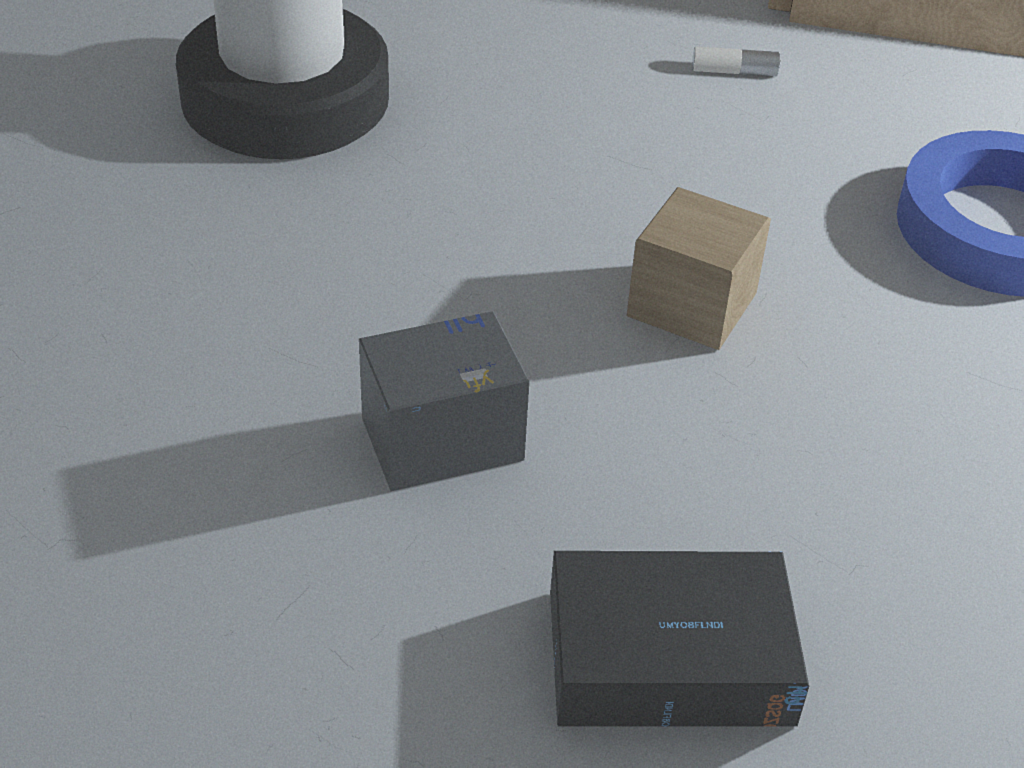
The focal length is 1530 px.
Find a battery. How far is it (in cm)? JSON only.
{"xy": [736, 61], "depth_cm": 89.7}
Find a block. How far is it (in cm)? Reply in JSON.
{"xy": [697, 267], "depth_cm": 70.4}
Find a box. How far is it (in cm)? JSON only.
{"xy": [675, 639], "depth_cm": 57.3}
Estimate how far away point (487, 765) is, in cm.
56.3
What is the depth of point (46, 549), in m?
0.628
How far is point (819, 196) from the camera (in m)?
0.822
